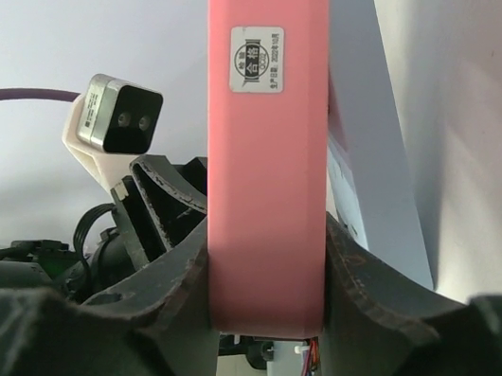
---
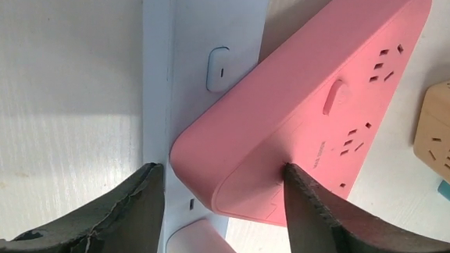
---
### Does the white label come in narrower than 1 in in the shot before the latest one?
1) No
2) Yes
2)

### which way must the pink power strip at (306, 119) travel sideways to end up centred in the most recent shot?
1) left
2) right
1)

